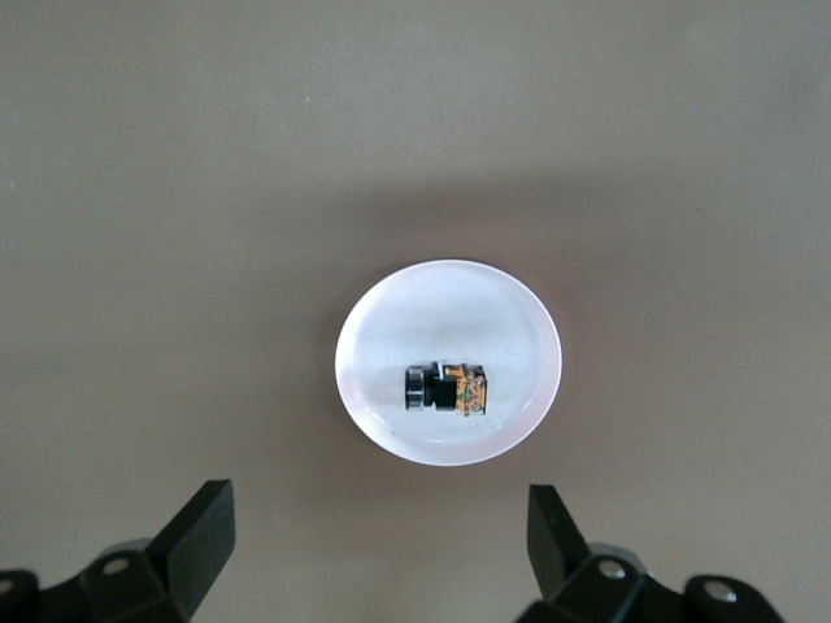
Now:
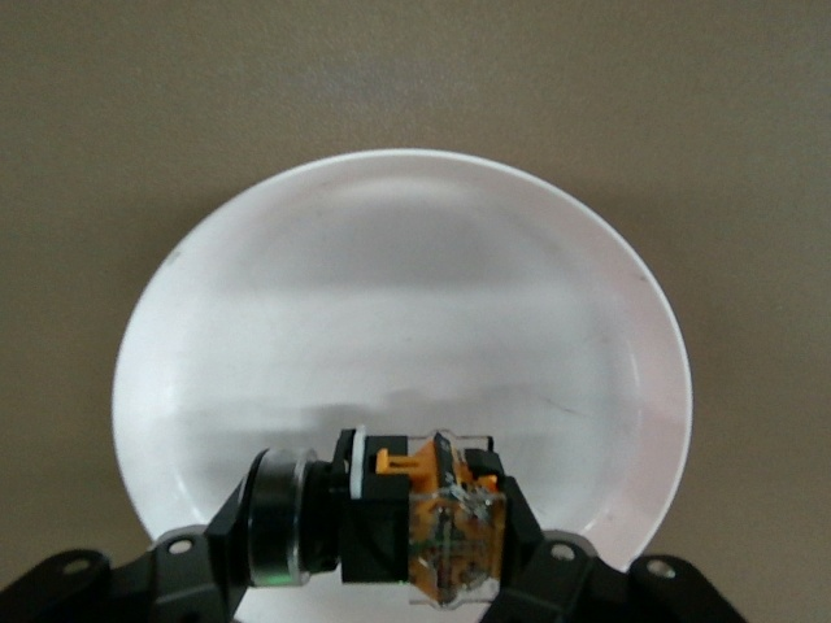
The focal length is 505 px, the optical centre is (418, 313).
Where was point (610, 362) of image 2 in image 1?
[530, 333]
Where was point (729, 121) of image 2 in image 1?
[572, 238]
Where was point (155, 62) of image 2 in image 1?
[351, 227]
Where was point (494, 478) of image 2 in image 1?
[481, 376]
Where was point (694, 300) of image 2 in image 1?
[565, 307]
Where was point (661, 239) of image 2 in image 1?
[549, 283]
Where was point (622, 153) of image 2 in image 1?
[530, 252]
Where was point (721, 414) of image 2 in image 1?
[582, 355]
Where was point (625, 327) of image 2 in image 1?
[534, 319]
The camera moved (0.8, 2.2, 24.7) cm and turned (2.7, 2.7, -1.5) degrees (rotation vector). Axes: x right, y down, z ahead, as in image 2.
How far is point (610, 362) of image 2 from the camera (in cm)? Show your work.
Match in image 1: (530, 333)
Lens distortion: small
Without the rotation = (530, 333) rotated by (-2.7, -2.7, 1.5) degrees = (505, 359)
Parallax in x = 505 - 610 = -105 px
Pixels from centre = 505 - 418 = 87 px
Depth = (focal length * move right - pixels from centre * move ahead) / parallax = (505 * 0.8 - 87 * 24.7) / (-105) = (404 - 2148.9) / (-105) = -1744.9 / (-105) = 16.6 cm
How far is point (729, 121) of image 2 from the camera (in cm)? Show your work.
Match in image 1: (572, 238)
Lens distortion: small
Without the rotation = (572, 238) rotated by (-2.7, -2.7, 1.5) degrees = (547, 267)
Parallax in x = 547 - 729 = -182 px
Pixels from centre = 547 - 418 = 129 px
Depth = (focal length * move right - pixels from centre * move ahead) / parallax = (505 * 0.8 - 129 * 24.7) / (-182) = (404 - 3186.3) / (-182) = -2782.3 / (-182) = 15.3 cm
